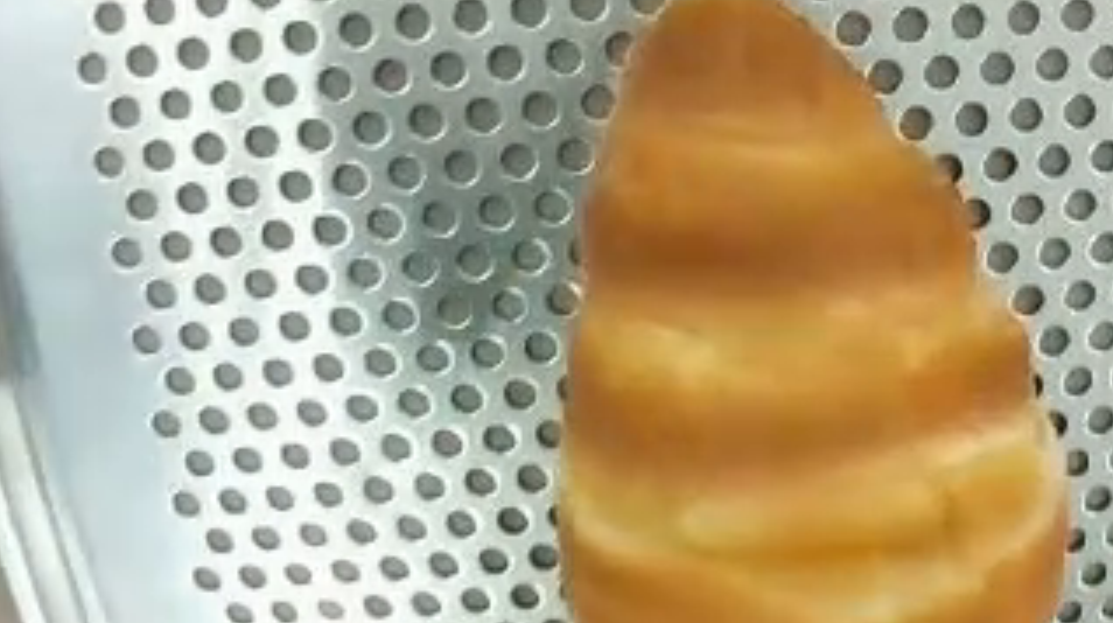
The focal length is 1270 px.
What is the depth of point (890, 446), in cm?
14.4
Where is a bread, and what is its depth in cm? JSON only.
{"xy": [810, 516], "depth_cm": 14.4}
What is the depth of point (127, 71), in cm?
17.0
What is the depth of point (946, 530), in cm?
14.6
